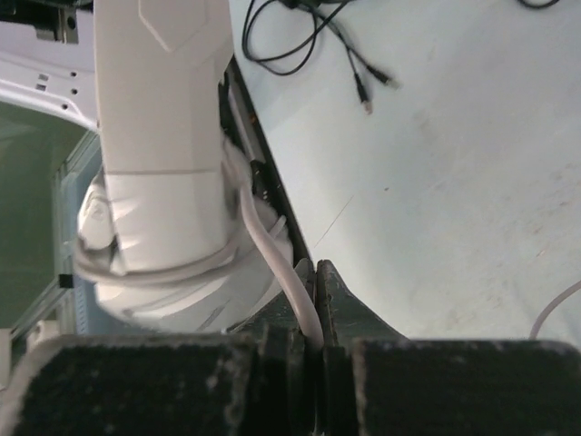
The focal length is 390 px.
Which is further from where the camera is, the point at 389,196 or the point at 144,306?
the point at 389,196

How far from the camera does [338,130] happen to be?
1.359 feet

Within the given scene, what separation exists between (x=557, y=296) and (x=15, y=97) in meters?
0.509

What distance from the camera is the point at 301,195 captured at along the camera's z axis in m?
0.433

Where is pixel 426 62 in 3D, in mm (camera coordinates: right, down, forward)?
(127, -146, 357)

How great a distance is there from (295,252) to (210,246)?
0.920 feet

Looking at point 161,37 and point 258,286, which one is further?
point 258,286

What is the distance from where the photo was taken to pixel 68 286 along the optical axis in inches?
30.32

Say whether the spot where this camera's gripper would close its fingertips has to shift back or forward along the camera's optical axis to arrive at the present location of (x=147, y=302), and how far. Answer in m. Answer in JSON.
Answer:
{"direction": "forward", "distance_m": 0.019}

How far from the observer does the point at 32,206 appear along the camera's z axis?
4.472 feet

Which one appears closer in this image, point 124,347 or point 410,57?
point 124,347

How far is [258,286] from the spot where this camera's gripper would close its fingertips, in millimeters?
53

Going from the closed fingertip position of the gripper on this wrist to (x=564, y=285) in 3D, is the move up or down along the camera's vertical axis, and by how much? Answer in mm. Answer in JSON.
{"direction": "down", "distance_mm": 29}

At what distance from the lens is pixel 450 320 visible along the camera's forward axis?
0.999ft

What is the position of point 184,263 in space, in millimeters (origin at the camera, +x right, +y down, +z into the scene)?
(-41, 18, 156)

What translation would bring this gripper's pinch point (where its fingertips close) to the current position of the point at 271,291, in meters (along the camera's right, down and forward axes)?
(-0.019, 0.020, 0.055)

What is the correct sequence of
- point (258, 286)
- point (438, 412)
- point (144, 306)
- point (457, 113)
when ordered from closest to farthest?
point (438, 412) < point (144, 306) < point (258, 286) < point (457, 113)

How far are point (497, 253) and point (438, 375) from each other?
0.976 feet

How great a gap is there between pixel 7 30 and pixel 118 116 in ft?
1.256

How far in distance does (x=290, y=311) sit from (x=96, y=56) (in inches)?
3.79

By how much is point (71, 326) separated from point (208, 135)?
753mm

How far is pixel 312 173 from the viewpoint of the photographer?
42.8cm

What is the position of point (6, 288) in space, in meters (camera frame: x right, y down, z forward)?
(-1.085, 0.270, 1.562)

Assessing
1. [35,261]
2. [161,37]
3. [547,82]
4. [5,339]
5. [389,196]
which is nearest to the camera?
[161,37]

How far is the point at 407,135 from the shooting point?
1.174 feet

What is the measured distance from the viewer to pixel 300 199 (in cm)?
43.2

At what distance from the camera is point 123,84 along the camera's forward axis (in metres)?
0.125
